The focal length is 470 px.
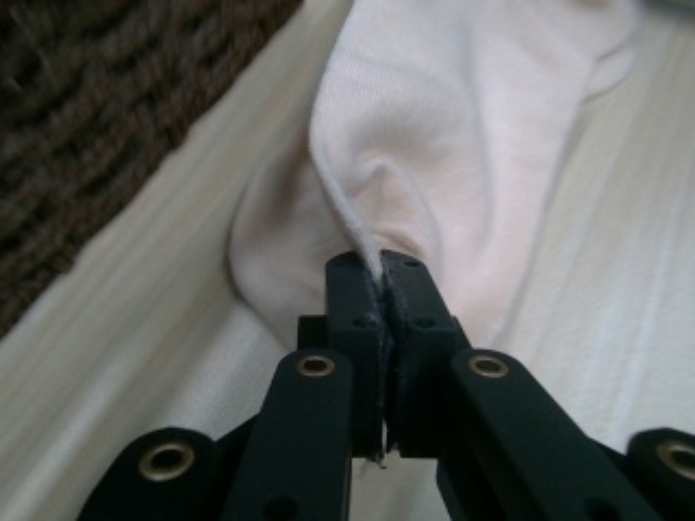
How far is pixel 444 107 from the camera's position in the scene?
0.420 ft

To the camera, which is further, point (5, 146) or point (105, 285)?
point (105, 285)

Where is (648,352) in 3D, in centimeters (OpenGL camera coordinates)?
(8.0, -2.5, -12.8)

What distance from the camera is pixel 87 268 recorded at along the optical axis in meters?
0.135

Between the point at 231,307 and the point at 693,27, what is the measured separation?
199 mm

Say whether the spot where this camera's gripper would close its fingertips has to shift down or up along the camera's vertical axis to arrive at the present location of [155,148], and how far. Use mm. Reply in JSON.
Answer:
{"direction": "up", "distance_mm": 42}

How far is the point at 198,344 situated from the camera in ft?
0.416

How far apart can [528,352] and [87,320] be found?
4.77 inches

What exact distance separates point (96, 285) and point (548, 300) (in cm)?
12.9

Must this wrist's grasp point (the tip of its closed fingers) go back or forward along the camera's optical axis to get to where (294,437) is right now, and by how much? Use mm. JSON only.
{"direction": "back", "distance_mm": 57}

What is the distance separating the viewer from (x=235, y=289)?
0.440ft

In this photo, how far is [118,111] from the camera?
12.5cm

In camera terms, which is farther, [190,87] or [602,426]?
[190,87]

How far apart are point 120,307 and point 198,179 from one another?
0.153ft

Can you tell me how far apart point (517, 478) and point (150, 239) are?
0.121 metres

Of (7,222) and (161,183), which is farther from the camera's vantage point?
(161,183)

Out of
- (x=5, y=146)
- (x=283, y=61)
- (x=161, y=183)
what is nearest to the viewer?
(x=5, y=146)

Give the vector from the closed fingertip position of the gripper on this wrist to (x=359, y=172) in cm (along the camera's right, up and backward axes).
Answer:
(-0.3, 2.9, 0.0)

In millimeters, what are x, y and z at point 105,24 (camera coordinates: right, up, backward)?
(-59, 57, -112)

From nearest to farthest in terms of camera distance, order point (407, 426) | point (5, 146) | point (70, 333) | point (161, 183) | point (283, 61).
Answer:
point (407, 426)
point (5, 146)
point (70, 333)
point (161, 183)
point (283, 61)

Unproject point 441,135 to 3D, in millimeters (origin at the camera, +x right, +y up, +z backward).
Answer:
(25, 33, -127)

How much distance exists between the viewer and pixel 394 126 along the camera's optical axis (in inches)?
4.85

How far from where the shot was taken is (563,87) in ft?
0.538

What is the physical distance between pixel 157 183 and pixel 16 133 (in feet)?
0.149

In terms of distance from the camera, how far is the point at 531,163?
144 mm

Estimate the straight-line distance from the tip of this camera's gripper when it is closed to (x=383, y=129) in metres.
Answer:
0.043

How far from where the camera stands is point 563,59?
167 mm
